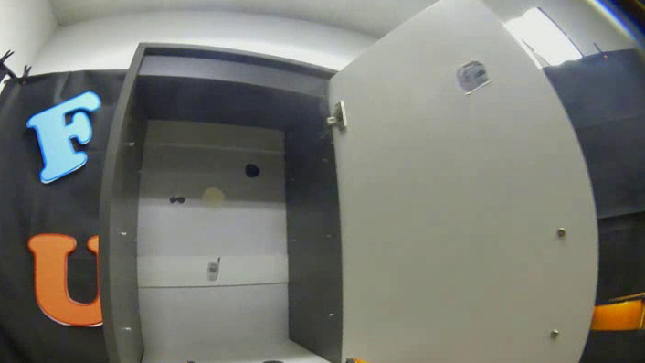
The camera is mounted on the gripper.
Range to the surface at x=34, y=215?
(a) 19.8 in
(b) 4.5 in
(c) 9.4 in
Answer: (a) 19.8 in
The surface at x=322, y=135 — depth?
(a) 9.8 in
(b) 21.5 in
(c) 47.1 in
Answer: (b) 21.5 in
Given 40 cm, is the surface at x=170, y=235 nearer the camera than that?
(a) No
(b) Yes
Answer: (a) No
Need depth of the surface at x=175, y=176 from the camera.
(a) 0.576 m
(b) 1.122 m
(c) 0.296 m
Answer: (a) 0.576 m
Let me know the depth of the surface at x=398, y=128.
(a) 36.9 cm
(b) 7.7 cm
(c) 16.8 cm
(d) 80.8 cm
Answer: (a) 36.9 cm
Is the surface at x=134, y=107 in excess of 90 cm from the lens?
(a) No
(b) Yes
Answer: (a) No
